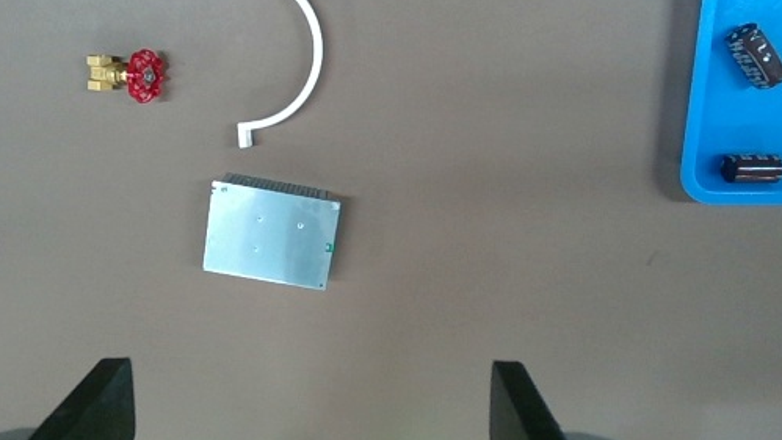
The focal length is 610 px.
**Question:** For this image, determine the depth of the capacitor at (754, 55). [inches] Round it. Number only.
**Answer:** 23

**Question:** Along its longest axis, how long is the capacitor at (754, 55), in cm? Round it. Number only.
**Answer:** 7

